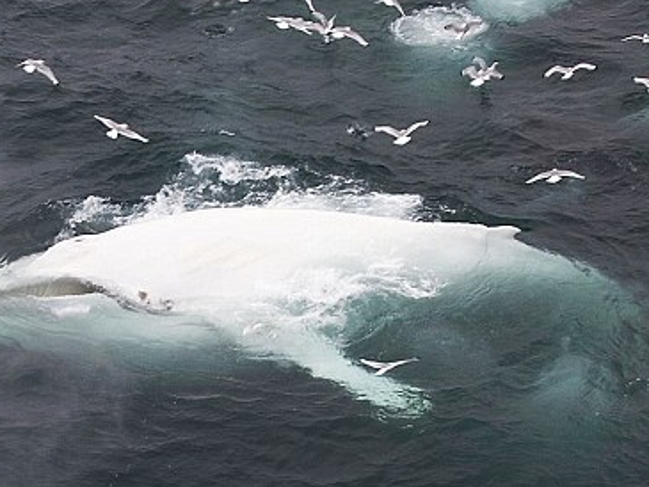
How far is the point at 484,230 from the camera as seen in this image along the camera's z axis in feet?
255

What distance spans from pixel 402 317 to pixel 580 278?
946cm

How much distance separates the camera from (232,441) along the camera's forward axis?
2744 inches

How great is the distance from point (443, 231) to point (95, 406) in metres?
19.0

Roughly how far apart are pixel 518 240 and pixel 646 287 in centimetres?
669

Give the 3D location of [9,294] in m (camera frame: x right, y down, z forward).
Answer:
(-15.14, 2.44, 76.14)

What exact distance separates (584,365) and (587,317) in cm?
327

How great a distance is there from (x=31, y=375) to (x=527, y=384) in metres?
22.9

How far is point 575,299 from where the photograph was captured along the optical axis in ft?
249

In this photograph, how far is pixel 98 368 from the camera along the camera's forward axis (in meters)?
73.3

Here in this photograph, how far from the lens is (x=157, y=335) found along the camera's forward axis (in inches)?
2907

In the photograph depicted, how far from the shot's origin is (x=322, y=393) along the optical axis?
2834 inches

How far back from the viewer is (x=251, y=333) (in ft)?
242

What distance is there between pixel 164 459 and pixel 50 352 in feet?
29.6

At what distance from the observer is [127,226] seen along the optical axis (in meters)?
77.9

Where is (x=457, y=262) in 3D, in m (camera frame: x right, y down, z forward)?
(6.46, 0.90, 76.33)

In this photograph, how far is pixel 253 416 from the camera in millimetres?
70844

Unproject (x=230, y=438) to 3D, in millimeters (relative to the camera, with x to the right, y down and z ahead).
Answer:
(-4154, 8584, 69811)
